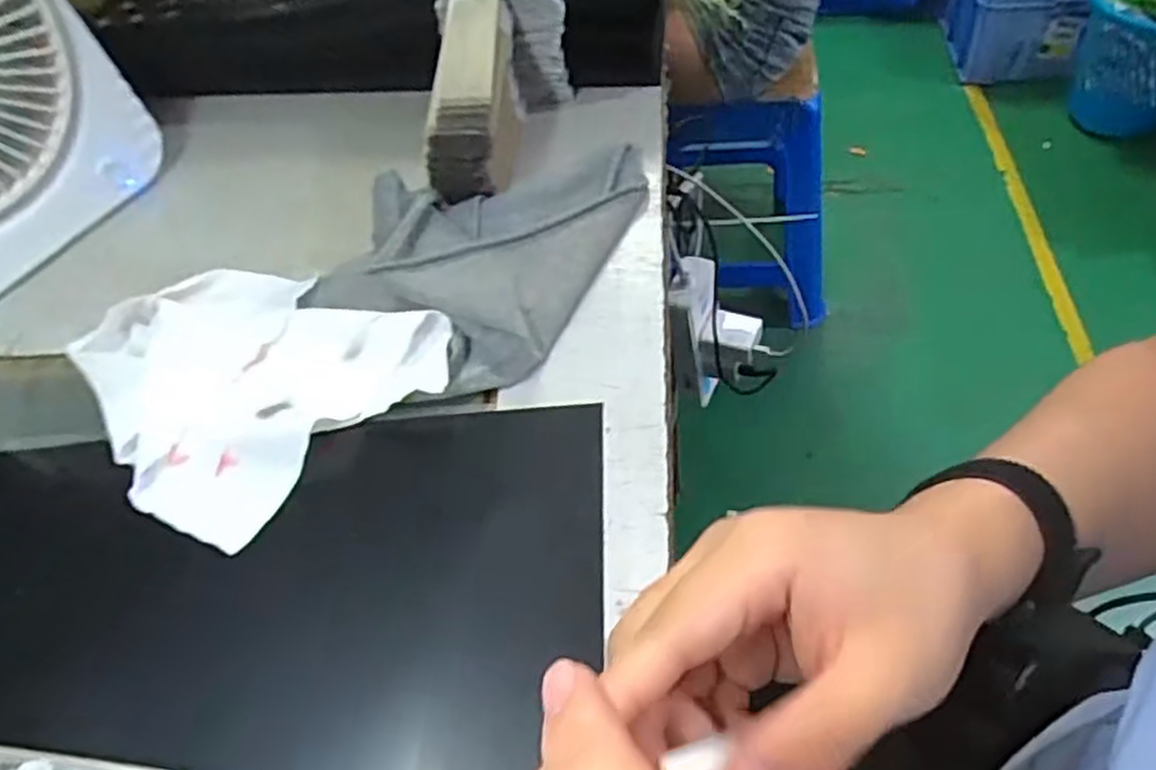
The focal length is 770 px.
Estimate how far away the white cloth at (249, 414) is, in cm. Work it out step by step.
Opposite edges: (169, 528), (442, 313)
Real span ≈ 16.5 cm
Span in the image = √((442 - 169)² + (528 - 313)²) = 347 px
Distance from the camera = focal length × real span / span in the image = 770 × 16.5 / 347 = 36.6 cm
